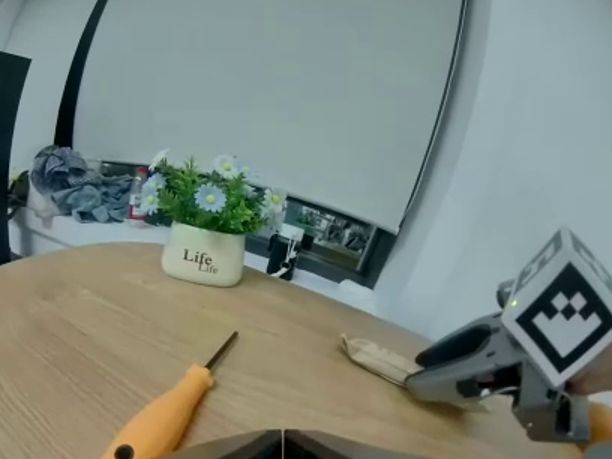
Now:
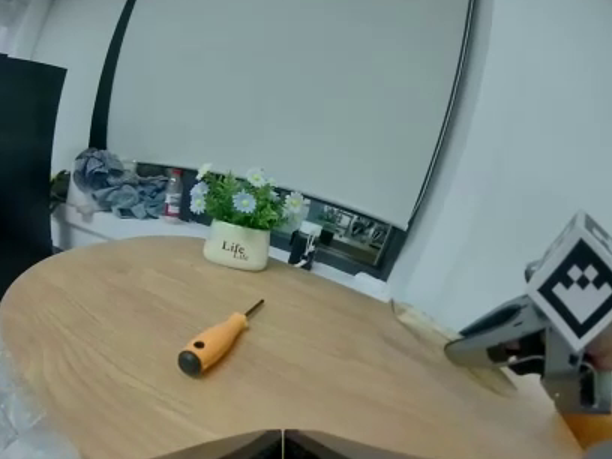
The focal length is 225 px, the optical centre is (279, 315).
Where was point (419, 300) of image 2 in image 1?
[414, 309]
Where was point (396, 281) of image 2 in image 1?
[386, 288]
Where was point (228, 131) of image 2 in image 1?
[200, 124]
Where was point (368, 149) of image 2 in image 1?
[355, 144]
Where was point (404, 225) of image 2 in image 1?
[394, 228]
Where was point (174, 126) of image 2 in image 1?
[142, 121]
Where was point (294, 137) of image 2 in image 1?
[273, 130]
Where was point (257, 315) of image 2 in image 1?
[227, 357]
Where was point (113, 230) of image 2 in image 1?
[72, 235]
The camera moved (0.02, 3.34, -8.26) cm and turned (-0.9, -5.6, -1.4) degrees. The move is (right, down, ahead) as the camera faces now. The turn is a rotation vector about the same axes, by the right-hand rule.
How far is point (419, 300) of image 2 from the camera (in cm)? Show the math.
In image 1: (414, 309)
Lens distortion: too large to triangulate
Depth by eye ≈ 57.0 cm
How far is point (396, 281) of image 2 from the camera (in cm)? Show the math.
In image 1: (386, 288)
Lens distortion: too large to triangulate
Depth by eye ≈ 68.0 cm
